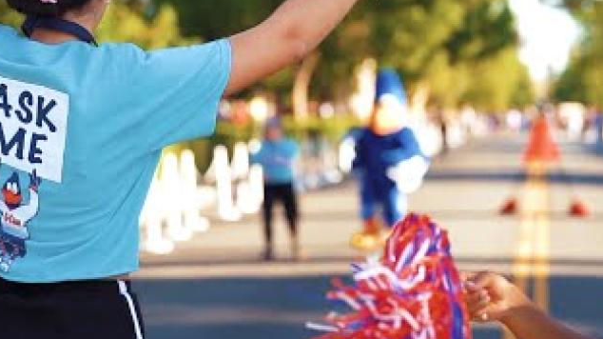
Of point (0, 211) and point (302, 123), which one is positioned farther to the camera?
point (302, 123)

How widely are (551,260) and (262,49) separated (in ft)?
55.3

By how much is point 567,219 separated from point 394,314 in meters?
23.9

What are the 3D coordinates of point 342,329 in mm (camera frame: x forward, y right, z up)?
(4266, 95, -371)

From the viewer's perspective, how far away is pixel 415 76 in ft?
214

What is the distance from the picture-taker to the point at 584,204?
32153 mm

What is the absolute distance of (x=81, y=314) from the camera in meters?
3.35

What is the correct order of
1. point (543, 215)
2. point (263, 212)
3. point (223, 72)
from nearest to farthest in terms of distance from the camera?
point (223, 72) < point (263, 212) < point (543, 215)

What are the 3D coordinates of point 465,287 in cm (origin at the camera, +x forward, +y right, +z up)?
(357, 32, -23)

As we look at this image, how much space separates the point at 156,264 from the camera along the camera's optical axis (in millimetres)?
19505

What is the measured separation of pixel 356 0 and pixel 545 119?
44.6 metres

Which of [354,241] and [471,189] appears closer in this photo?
[354,241]

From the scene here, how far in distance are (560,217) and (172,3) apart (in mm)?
24764

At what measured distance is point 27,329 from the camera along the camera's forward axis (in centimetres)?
336

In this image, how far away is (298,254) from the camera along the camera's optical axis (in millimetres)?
19769

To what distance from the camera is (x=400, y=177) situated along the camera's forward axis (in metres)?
15.3

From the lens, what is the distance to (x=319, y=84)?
218 feet

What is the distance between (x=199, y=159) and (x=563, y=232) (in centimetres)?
1824

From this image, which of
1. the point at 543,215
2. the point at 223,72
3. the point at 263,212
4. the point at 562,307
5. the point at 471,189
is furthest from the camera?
the point at 471,189

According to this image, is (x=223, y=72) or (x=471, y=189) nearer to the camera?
(x=223, y=72)

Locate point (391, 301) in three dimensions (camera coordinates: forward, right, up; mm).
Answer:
(4253, 207, -304)

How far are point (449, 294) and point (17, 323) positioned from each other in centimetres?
134

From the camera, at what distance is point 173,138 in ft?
11.2
